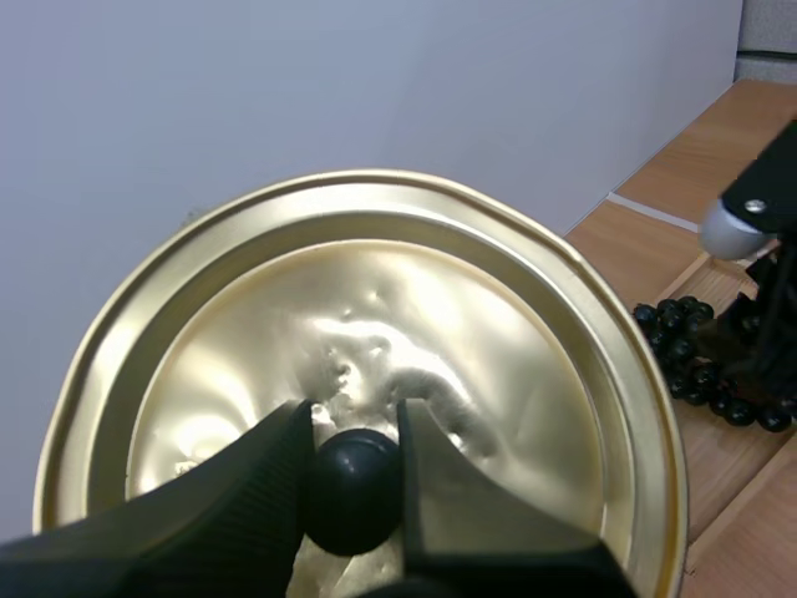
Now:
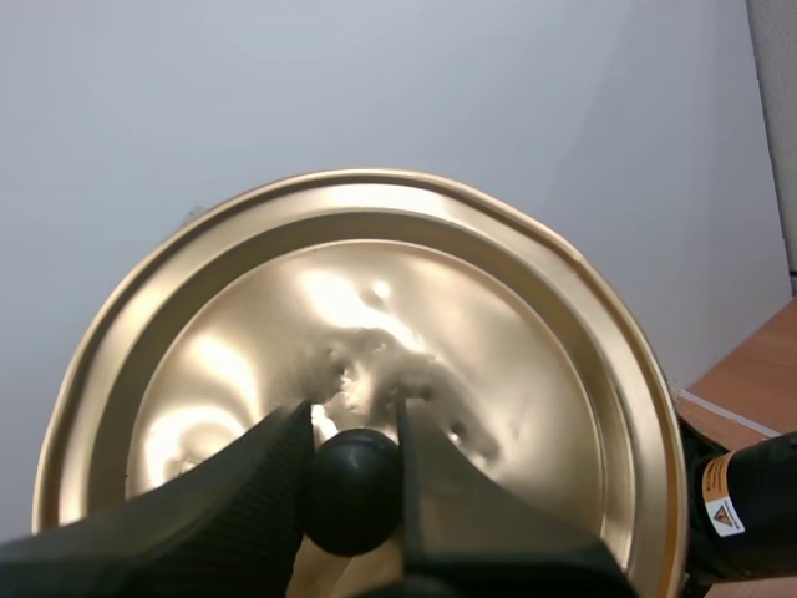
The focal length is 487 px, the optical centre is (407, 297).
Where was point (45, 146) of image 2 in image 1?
out of view
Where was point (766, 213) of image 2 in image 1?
out of view
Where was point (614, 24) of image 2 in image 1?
out of view
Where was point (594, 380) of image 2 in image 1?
moved
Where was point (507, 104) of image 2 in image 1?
out of view
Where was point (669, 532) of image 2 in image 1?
moved
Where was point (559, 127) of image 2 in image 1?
out of view
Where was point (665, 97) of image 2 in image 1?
out of view
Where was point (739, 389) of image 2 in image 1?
[671, 187]
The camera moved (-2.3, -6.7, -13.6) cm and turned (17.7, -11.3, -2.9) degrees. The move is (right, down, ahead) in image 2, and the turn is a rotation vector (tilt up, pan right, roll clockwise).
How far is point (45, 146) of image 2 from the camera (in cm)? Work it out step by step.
Same point in image 1: out of view, so can't triangulate
Depth: about 31.8 cm
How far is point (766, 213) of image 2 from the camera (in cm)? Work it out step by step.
Same point in image 1: out of view, so can't triangulate
Depth: about 68.0 cm
